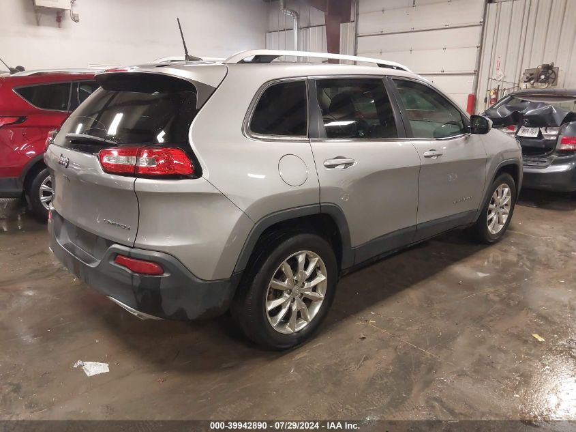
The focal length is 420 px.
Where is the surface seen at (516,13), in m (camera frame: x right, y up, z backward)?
(4.77, 4.23, -8.82)

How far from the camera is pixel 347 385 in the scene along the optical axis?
88.3 inches

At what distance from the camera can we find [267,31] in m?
13.4

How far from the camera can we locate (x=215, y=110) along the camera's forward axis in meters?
2.03

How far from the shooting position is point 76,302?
3035 millimetres

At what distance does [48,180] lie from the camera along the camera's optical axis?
4496 mm

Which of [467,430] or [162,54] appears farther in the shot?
[162,54]

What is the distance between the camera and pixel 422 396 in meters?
2.17

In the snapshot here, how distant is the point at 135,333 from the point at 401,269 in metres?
2.20

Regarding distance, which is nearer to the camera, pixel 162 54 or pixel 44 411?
pixel 44 411

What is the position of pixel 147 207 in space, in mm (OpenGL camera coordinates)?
(-630, 40, -1894)

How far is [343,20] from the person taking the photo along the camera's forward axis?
11539mm

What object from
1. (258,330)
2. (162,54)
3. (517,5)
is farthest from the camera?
(162,54)

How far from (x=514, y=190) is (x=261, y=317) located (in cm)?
321

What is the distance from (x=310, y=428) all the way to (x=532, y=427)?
1.04 metres

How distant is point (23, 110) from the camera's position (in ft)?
14.1

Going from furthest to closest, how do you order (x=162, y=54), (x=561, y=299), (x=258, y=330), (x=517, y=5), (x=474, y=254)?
(x=162, y=54), (x=517, y=5), (x=474, y=254), (x=561, y=299), (x=258, y=330)

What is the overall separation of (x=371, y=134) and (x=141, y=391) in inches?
79.4

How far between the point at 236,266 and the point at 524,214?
4632 mm

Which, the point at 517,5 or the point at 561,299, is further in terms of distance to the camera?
the point at 517,5

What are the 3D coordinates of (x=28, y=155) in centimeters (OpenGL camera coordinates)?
(-263, 61, -429)

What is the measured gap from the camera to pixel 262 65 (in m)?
2.31

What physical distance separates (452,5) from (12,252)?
996cm
